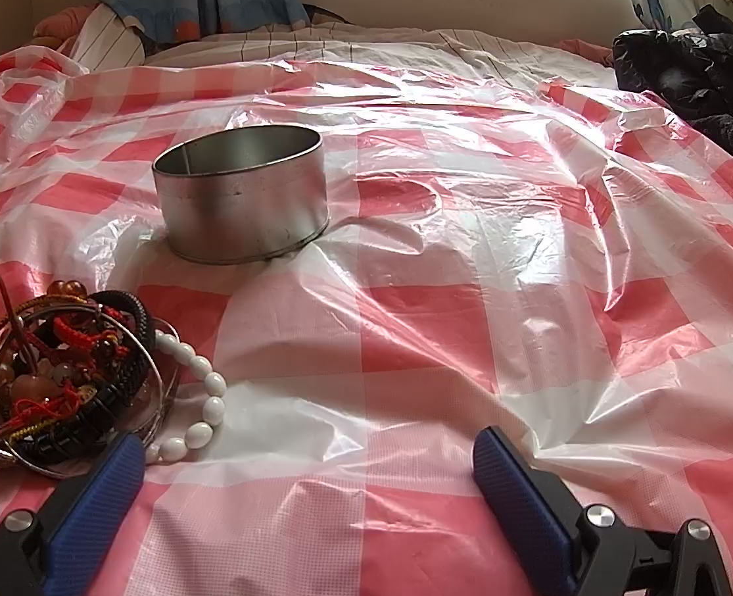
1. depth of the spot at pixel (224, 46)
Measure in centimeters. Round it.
70 cm
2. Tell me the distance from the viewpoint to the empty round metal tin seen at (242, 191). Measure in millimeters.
179 mm
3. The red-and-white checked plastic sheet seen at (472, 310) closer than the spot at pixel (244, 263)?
yes
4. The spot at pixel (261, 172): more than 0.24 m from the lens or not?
no
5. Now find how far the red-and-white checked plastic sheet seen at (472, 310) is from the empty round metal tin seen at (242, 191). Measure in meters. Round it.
0.12 m
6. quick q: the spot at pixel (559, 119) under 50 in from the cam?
yes
